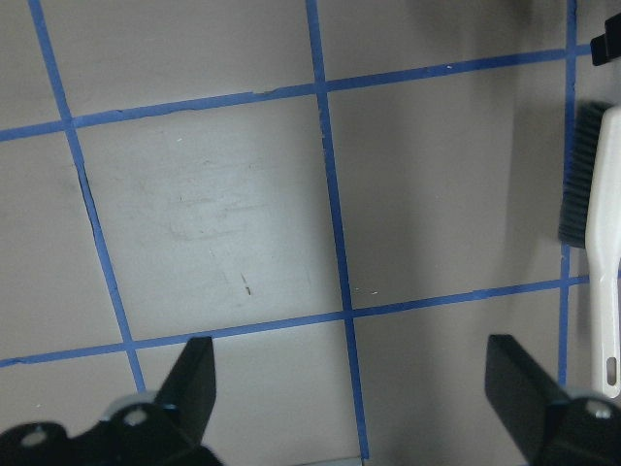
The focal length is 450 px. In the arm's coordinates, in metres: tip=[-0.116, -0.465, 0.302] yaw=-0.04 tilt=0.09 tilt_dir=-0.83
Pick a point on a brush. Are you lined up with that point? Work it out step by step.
Brush: pixel (589, 227)
Going straight down, the gripper lands at: (317, 189)
Gap right in the image ≈ 0.256 m
Gap up in the image ≈ -0.035 m
Image right, in the arm's axes = (cos(yaw), sin(yaw)) = (cos(-0.04), sin(-0.04)) = (0.999, -0.040)
Image up, in the arm's axes = (-sin(yaw), cos(yaw)) = (0.040, 0.999)
Move = gap right × image right + gap up × image up = 0.256 × (0.999, -0.040) + (-0.035) × (0.040, 0.999) = (0.254, -0.045) m
Target = tip + move = (-0.116, -0.465) + (0.254, -0.045) = (0.138, -0.510) m
Length of the move = √(0.254² + (-0.045)²) = 0.258 m
Lined up (within 0.02 m)? 0.258 ≥ 0.02, so no
